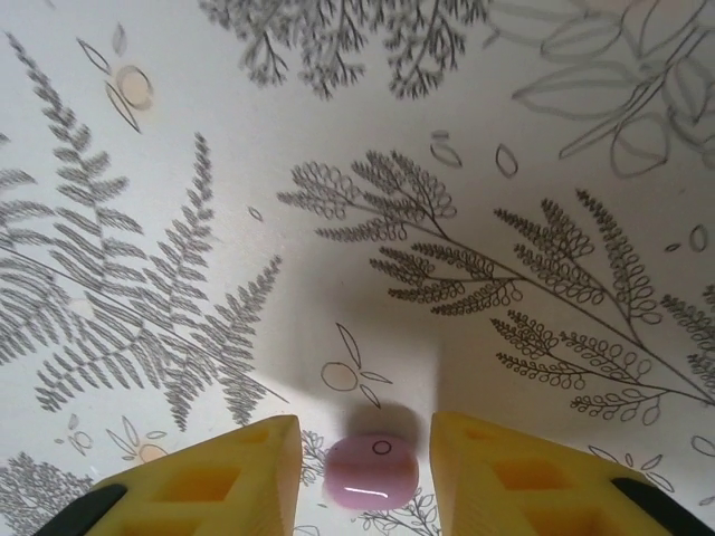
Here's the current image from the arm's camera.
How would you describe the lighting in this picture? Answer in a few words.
Dim and uneven, with soft shadows
Tell me the distance from the camera to the point at column 396, row 455. I need it in centimeters. Reply in plain English.
Estimated at 9.6 cm.
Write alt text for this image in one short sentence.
Two yellow gripper fingers on either side of a small shiny pink object on a pale surface printed with botanical line drawings.
Please determine how far apart the point seen at column 371, row 474 and the point at column 577, row 357 are. I need it in centimeters. Reply in plain English.
4.9 cm or so.
Less than 4 cm between the lens and the point seen at column 371, row 474? Return a boolean.
False
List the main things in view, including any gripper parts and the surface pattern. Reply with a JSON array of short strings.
["two yellow gripper fingers", "small glossy pink object", "pale surface with dark leaf and fern drawings"]
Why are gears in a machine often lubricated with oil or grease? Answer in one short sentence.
Lubrication reduces friction and wear between the gear teeth.
